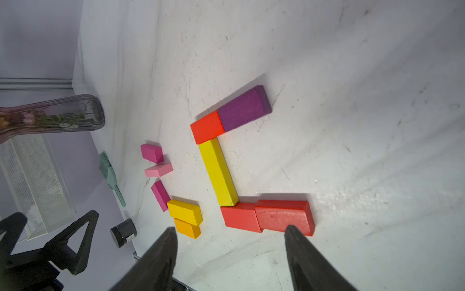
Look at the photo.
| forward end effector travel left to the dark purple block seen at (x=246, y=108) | 107 mm |
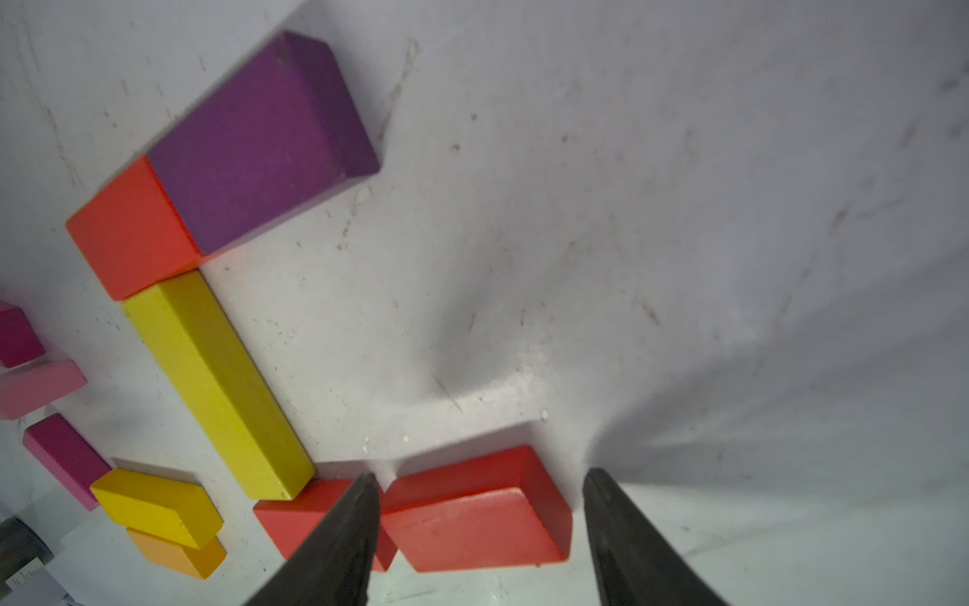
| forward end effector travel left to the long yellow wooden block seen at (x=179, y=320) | 36 mm |
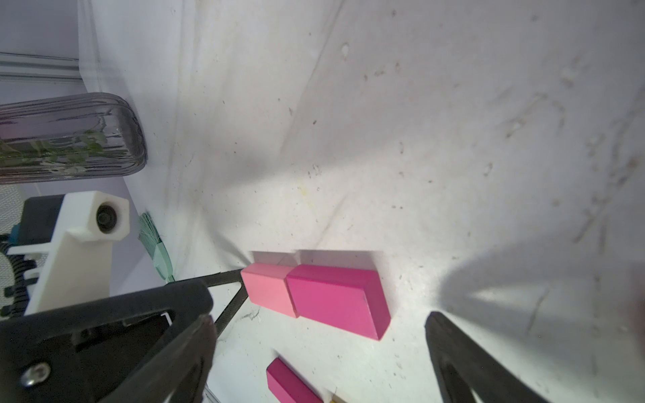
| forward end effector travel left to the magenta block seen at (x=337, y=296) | 23 mm |
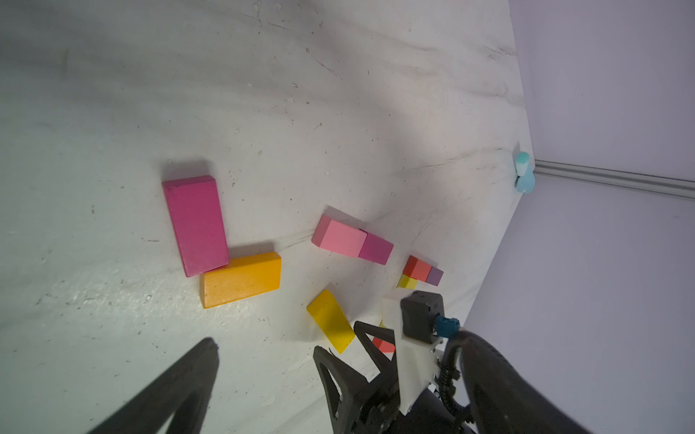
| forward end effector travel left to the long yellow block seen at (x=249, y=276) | 91 mm |
